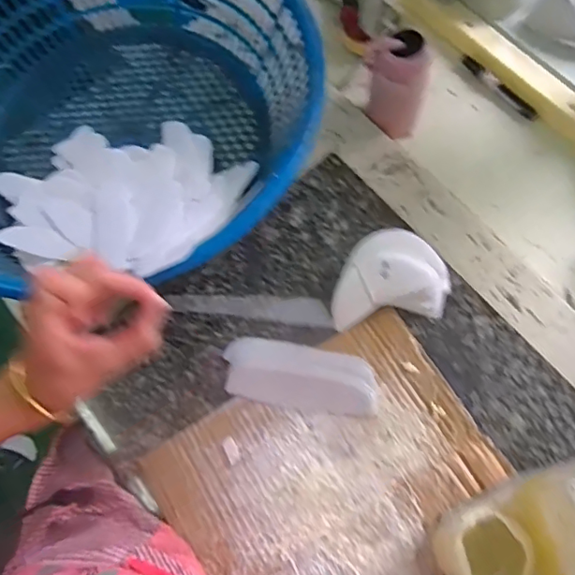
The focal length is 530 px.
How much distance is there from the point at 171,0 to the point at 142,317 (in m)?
0.62

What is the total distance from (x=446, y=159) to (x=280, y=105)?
246 mm

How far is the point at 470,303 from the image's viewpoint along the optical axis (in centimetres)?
62.7

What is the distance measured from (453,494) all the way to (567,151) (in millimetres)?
488

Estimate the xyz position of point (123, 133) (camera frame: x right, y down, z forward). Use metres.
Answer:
(-0.227, -0.212, 0.740)

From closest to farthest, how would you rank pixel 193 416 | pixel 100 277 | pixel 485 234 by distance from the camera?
1. pixel 100 277
2. pixel 193 416
3. pixel 485 234

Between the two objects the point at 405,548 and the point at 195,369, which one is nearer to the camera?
the point at 405,548

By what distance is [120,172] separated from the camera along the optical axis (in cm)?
68.5

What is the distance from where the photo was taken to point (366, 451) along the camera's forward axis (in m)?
0.57

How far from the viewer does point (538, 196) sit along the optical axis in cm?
73.1

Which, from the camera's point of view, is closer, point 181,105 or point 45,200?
point 45,200

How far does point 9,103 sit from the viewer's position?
2.509ft

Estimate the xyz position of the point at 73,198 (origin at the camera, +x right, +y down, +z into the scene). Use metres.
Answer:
(-0.266, -0.111, 0.667)

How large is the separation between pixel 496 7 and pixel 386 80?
0.825 feet

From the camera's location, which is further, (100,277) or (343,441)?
(343,441)

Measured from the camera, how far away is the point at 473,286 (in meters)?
0.65

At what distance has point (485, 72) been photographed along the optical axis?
2.553 feet

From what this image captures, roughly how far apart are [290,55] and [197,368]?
0.41 m

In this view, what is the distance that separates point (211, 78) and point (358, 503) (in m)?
0.60

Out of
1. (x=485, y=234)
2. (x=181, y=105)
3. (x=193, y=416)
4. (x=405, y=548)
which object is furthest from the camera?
(x=181, y=105)

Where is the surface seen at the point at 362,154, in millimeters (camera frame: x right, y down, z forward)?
(103, -180, 725)

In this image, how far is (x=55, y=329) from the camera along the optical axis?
1.116 feet

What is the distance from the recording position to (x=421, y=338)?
618 millimetres
